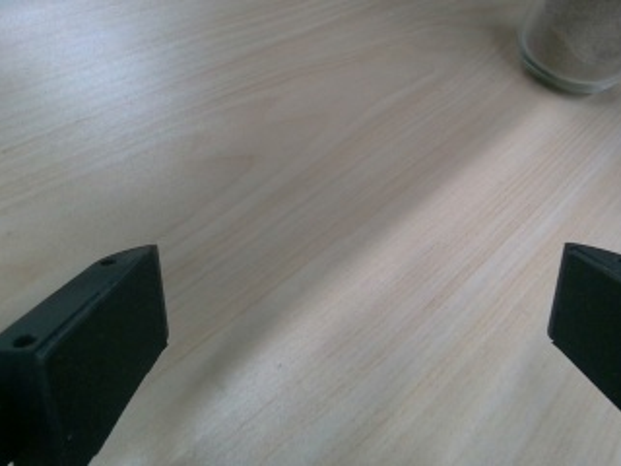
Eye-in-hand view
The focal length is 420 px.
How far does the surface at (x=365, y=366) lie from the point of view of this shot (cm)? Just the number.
11
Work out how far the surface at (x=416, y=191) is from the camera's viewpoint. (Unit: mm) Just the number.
148
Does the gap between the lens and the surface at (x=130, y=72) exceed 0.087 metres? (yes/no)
Yes
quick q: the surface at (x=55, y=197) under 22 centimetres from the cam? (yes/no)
Yes
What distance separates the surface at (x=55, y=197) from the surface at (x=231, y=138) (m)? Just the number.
0.06
